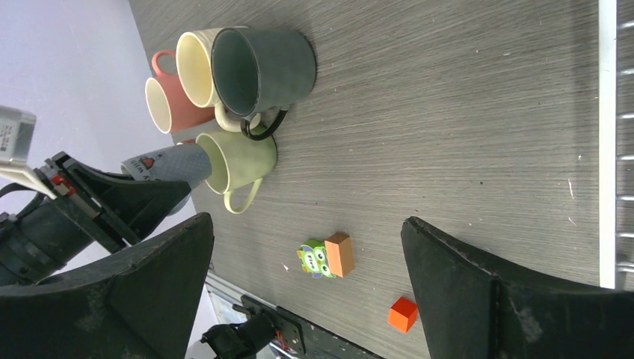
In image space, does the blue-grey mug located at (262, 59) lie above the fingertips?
yes
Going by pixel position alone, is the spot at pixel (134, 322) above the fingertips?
no
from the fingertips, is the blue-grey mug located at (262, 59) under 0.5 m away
yes
